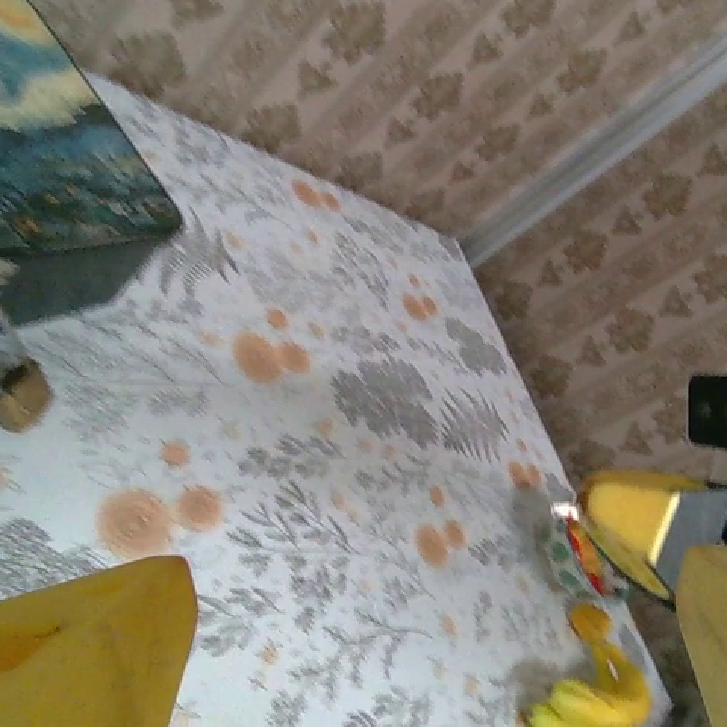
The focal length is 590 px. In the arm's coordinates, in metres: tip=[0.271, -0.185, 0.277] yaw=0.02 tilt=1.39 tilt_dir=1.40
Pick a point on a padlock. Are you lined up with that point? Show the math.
Padlock: pixel (18, 391)
Going straight down, the gripper lands: left of the image
Gap right in the image ≈ -0.061 m (as if seen from straight overhead; perspective puts the point's pixel right of the landing spot)
Gap up in the image ≈ 0.166 m
Image right, in the arm's axes = (cos(yaw), sin(yaw)) = (cos(0.02), sin(0.02)) = (1.000, 0.020)
Image up, in the arm's axes = (-sin(yaw), cos(yaw)) = (-0.020, 1.000)
Move = gap right · image right + gap up · image up = -0.061 · (1.000, 0.020) + 0.166 · (-0.020, 1.000) = (-0.064, 0.165) m
Goal = tip + move = (0.271, -0.185) + (-0.064, 0.165) = (0.207, -0.020) m
Length of the move = √((-0.064)² + 0.165²) = 0.177 m
Lined up (within 0.02 m)? 0.177 ≥ 0.02, so no
